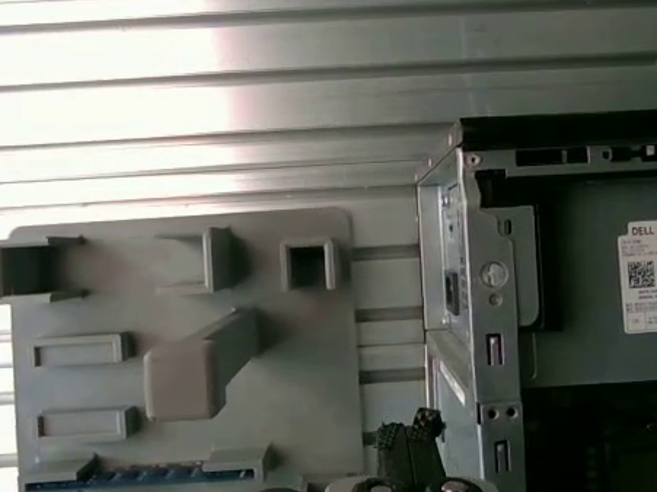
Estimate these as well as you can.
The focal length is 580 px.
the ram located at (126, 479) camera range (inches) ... 14.3
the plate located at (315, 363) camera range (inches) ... 14.6
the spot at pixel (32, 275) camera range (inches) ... 14.4
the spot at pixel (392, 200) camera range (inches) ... 14.7
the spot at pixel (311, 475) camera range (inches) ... 14.6
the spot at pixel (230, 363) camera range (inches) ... 11.5
